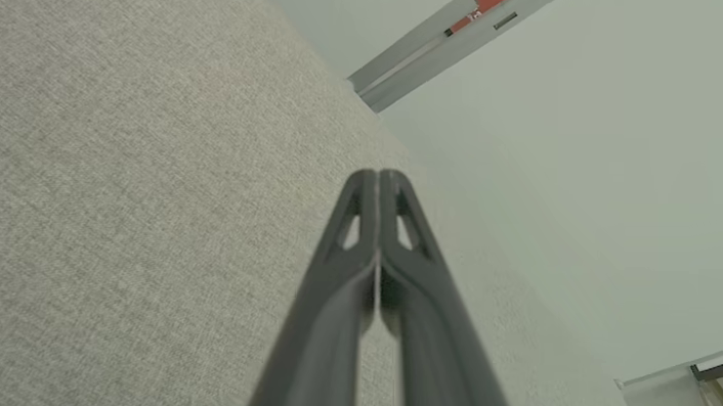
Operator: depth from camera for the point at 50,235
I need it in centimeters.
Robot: 17.6 cm.
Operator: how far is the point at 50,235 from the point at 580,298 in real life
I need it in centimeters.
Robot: 104.5 cm.
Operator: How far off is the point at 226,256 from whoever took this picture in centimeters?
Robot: 23.3 cm.
